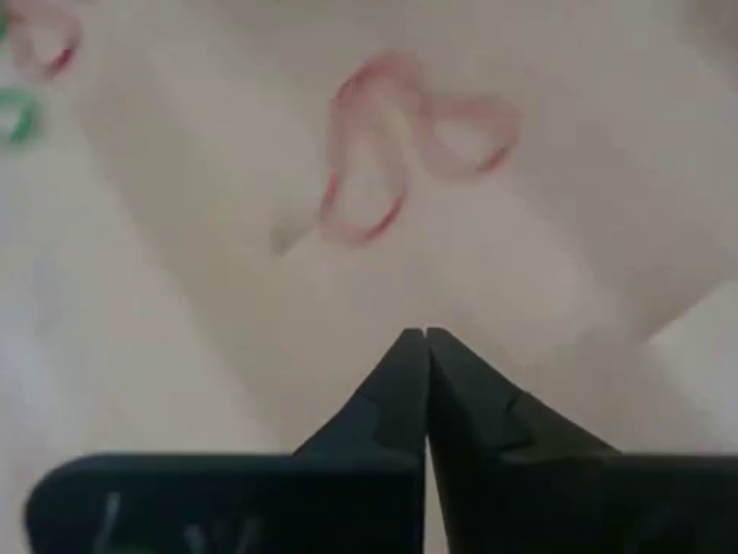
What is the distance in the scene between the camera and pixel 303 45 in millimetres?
227

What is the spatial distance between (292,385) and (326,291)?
41mm

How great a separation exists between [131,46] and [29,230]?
0.104 m

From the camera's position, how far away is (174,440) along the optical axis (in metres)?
0.217

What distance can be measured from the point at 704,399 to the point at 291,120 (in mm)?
197

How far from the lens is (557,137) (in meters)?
0.197

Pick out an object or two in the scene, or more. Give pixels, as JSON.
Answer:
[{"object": "red rubber band", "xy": [391, 66]}]

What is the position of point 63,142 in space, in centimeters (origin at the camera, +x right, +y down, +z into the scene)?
(-15.2, -6.7, 25.0)

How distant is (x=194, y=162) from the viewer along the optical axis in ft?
0.760

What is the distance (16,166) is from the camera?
25.4 centimetres

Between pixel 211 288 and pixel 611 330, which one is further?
pixel 211 288

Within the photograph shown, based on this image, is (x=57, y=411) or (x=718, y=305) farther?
(x=57, y=411)

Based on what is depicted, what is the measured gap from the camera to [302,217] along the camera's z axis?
0.710 feet

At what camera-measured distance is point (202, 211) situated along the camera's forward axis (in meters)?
0.227

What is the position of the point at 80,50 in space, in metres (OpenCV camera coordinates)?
(-0.147, -0.116, 0.255)

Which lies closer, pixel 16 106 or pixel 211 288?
pixel 211 288

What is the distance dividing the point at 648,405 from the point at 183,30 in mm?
261

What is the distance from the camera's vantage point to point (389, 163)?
0.692ft
